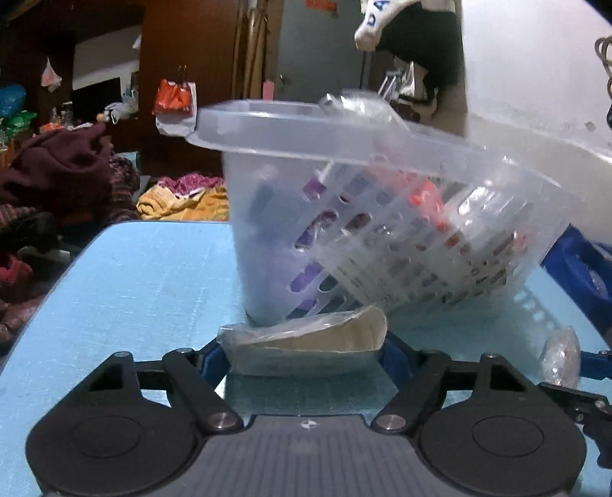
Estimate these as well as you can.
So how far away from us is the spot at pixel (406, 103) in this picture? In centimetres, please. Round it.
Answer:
Roughly 115 cm.
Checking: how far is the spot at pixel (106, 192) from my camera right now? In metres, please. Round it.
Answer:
About 0.65 m from the camera.
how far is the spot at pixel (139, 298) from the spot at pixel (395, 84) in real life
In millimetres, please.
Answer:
The distance is about 1735 mm.
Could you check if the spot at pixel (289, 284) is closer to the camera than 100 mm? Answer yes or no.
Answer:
No
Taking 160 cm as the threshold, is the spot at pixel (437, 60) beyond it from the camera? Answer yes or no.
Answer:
No
